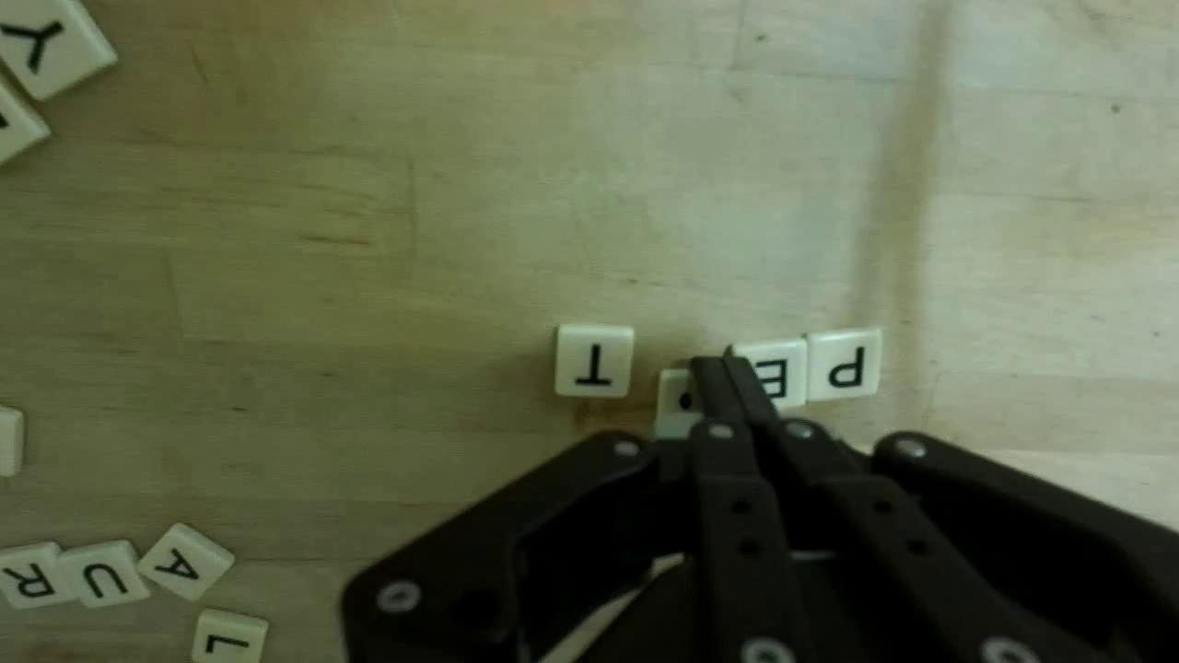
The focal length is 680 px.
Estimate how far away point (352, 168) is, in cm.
15.0
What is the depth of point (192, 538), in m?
0.185
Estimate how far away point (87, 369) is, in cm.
16.6
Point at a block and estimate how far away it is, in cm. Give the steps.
Pixel: (187, 562)
Edges: (156, 544), (215, 582)
Apparent span = √((215 - 156)² + (582 - 544)²) = 70 px
True span ≈ 1.9 cm
Distance from the camera = focal length · true span / apparent span = 680 · 1.9 / 70 = 18.5 cm
